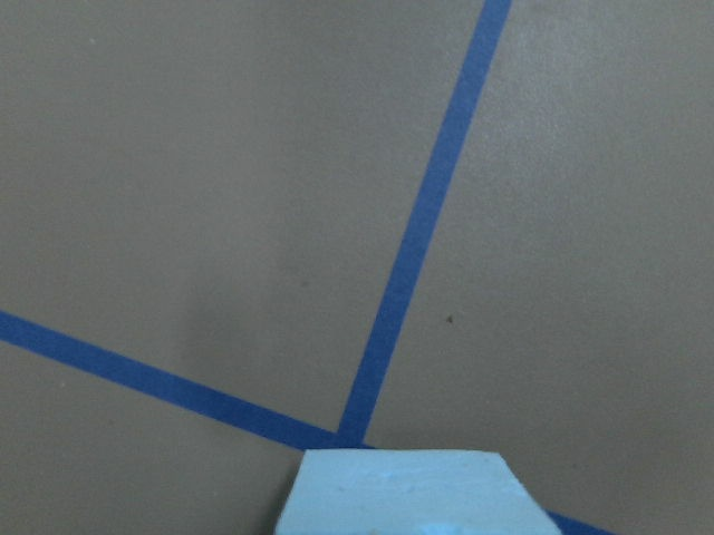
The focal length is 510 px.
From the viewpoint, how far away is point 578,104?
19.2 centimetres

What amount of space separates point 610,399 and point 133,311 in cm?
17.5

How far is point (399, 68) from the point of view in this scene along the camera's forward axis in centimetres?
19.4

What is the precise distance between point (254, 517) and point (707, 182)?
0.671 ft

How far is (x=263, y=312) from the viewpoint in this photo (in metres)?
0.187

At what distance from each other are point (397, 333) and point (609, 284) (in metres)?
0.079

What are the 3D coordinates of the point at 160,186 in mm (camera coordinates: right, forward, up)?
(-73, 192, 29)

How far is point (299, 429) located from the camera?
183 millimetres

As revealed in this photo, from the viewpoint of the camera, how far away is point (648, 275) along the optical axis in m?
0.187

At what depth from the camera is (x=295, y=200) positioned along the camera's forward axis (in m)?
0.191

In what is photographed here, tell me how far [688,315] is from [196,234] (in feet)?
0.596

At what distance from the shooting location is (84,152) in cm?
19.3

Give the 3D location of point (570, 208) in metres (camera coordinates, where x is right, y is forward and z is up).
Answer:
(0.078, 0.189, 0.021)

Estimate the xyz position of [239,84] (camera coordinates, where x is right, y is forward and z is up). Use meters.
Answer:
(-0.045, 0.194, 0.069)

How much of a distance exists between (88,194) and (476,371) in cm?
15.7

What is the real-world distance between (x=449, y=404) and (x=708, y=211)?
0.119 m

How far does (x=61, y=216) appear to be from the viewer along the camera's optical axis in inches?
7.53

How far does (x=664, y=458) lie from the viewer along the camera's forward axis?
182 mm
